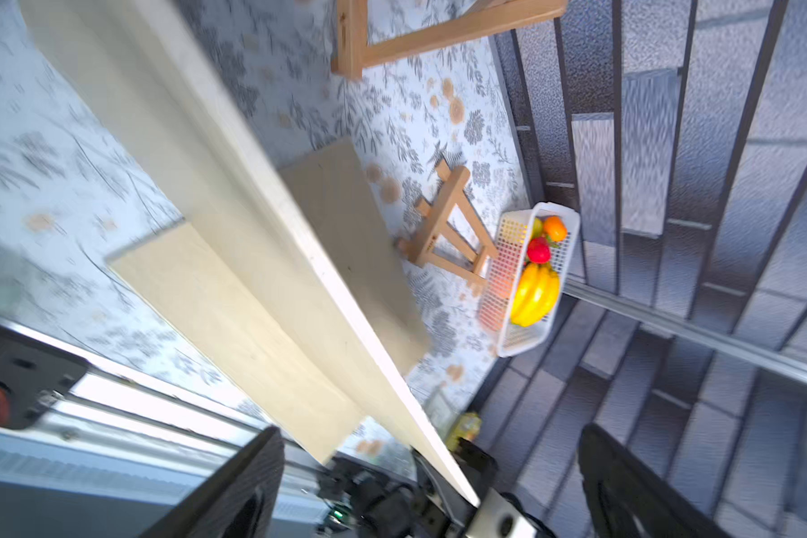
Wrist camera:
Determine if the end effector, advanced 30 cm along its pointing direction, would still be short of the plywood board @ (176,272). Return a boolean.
False

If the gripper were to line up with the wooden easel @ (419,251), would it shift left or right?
Left

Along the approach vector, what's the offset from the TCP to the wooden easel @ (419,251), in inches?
16.8 in

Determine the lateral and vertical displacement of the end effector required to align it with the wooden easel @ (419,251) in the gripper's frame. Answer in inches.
Left: 0.6 in, then down: 5.2 in

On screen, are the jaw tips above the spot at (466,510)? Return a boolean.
True

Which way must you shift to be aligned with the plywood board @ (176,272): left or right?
Left

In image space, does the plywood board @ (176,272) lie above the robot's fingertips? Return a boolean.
True

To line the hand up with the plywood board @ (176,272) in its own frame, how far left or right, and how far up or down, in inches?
Left: 11.1 in, then down: 2.8 in

